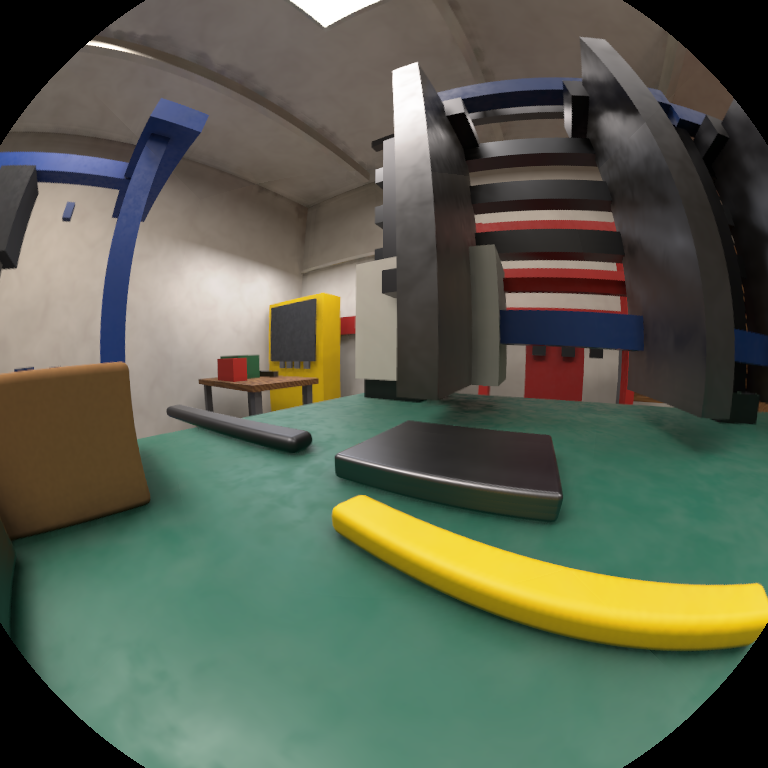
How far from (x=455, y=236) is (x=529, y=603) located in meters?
0.569

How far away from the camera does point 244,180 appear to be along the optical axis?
3.147 meters

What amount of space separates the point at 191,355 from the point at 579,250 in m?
3.927

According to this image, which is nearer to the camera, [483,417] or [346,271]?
[483,417]

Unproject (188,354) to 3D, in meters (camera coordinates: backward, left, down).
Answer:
(-2.938, 2.577, -0.389)

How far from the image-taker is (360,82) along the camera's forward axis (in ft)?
5.162

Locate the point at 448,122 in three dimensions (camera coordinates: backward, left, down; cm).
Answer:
(-49.7, -18.1, -73.2)

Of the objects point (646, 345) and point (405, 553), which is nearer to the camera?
point (405, 553)

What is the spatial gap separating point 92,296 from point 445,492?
3.786 m

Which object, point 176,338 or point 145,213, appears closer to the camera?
point 145,213

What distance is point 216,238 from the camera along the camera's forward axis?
9.917ft

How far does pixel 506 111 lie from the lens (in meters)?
1.397

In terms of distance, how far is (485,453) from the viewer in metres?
0.265

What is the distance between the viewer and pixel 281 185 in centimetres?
354.3

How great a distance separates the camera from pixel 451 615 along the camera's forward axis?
101 mm

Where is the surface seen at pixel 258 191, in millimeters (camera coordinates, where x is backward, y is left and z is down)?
(-3434, 2107, -3231)

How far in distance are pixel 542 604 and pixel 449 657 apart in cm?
4.8

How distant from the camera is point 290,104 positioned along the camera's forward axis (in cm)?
178.7

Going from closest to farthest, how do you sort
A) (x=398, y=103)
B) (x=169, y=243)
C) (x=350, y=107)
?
(x=398, y=103) → (x=350, y=107) → (x=169, y=243)

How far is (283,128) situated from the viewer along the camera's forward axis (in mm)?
2189

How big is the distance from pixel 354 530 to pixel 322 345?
11.185ft

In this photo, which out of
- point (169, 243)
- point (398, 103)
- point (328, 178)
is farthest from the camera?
point (328, 178)

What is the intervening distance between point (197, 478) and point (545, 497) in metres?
0.333
